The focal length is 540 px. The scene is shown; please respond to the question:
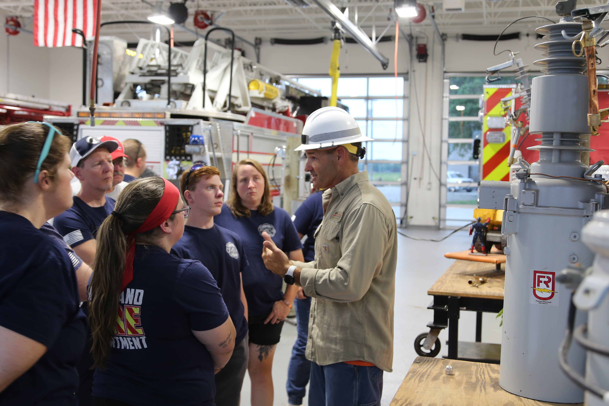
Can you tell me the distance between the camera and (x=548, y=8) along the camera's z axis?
42.2ft

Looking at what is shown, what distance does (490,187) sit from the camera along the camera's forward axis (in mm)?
1676

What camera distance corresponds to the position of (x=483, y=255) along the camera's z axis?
13.1ft

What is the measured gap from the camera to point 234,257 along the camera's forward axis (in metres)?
2.86

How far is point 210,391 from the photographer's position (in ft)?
6.32

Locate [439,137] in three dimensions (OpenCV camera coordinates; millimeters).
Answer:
(3808, -1860, 15149)

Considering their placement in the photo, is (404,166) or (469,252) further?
(404,166)

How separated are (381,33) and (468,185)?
5.07 metres

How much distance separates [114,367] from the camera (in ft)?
6.04

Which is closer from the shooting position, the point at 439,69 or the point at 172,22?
the point at 172,22

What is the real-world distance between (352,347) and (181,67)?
579cm

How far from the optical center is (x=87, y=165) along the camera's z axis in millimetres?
2917

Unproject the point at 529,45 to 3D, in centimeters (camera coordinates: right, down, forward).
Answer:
(589, -412, 1402)

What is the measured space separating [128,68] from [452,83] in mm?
10689

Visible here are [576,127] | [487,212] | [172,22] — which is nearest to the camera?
[576,127]

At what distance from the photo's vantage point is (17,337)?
1.42 m

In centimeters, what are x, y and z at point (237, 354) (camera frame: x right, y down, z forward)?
(-35, 78, 279)

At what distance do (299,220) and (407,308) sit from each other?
124 inches

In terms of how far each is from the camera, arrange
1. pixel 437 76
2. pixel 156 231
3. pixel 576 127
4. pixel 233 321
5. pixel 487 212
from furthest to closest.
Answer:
pixel 437 76 → pixel 487 212 → pixel 233 321 → pixel 156 231 → pixel 576 127

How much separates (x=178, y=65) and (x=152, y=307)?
5760 mm

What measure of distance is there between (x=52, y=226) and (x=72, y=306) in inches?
22.5

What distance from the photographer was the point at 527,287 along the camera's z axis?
61.6 inches

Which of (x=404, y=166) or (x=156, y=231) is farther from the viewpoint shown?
(x=404, y=166)
